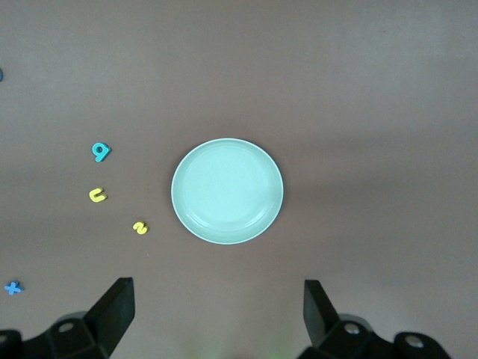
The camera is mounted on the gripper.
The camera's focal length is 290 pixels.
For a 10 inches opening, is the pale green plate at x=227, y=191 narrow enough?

yep

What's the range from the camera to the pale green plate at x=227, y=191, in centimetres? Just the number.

53.5

